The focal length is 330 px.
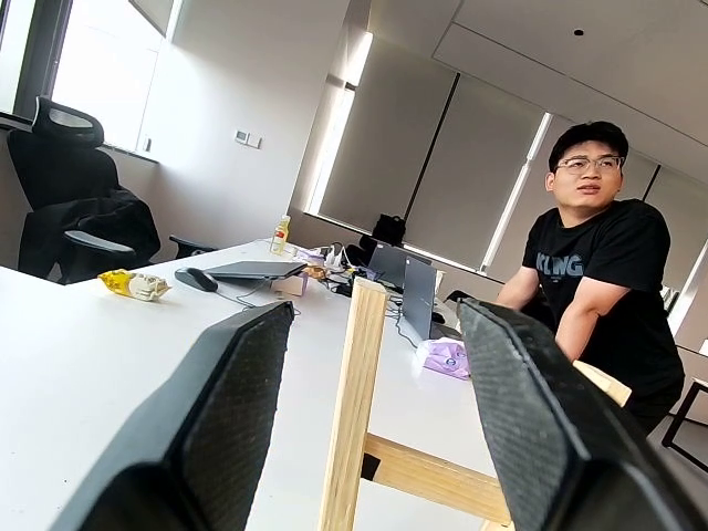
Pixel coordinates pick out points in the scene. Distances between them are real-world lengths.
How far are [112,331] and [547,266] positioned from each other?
44.87 inches

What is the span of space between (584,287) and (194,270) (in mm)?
1025

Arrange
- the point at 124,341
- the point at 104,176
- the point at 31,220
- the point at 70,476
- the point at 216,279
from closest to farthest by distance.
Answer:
the point at 70,476
the point at 124,341
the point at 216,279
the point at 31,220
the point at 104,176

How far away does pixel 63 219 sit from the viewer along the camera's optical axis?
1222mm

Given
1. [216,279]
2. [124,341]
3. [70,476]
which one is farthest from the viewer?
[216,279]

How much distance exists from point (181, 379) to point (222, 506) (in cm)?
2.4

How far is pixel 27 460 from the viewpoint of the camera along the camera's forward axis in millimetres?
264

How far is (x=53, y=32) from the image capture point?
1384 mm

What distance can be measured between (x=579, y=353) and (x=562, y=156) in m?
0.584

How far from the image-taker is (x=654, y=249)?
87.4 centimetres

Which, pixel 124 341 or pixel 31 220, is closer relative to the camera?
pixel 124 341

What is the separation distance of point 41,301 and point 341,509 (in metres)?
0.565

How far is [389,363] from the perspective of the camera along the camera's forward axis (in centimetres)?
75.9

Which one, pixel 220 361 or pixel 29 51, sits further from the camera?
pixel 29 51

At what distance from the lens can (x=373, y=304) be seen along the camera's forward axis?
0.627ft

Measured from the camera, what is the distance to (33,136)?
1.250m

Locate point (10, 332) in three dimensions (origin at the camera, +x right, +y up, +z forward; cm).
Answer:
(-43.1, -5.4, 40.3)

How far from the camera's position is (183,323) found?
590mm

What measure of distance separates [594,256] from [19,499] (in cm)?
115.5

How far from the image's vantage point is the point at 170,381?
0.061m

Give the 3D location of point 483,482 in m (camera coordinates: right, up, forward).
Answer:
(0.076, -0.126, 0.218)

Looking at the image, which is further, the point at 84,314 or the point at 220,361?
the point at 84,314

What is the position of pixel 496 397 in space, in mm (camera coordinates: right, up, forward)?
(29, -24, 75)
